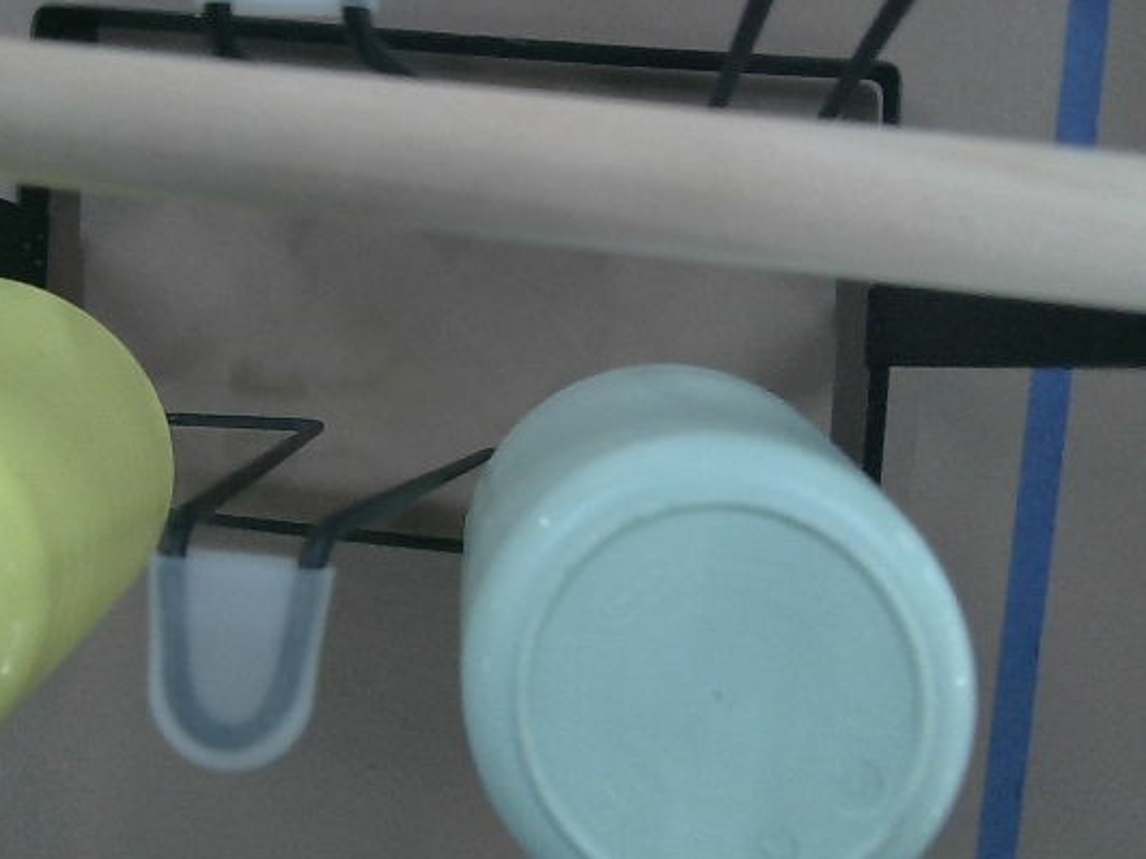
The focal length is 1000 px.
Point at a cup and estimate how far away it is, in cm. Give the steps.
Location: (716, 657)
Opposite edges: (464, 618), (961, 618)
Size in the image = 961 - 464 = 497 px
True size ≈ 5.5 cm
Depth = focal length × true size / size in the image = 1000 × 5.5 / 497 = 11.1 cm
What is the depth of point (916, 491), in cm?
26.2
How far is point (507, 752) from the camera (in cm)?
11.1
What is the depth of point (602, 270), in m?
0.266
